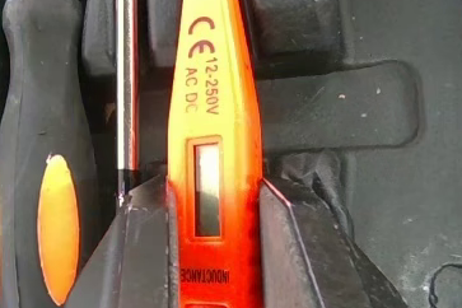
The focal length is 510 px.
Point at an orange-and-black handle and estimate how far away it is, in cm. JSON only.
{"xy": [47, 208], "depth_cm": 10.5}
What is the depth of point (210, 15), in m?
0.10
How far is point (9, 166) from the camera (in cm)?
10.6
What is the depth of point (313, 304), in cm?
6.3
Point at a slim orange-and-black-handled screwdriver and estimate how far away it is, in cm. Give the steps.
Location: (214, 126)
Edge pixels: (169, 153), (261, 150)
Size in pixels = sqrt((261 - 169)^2 + (153 - 150)^2) = 92 px
True size ≈ 1.8 cm
Depth = focal length * true size / size in pixels = 510 * 1.8 / 92 = 10.0 cm
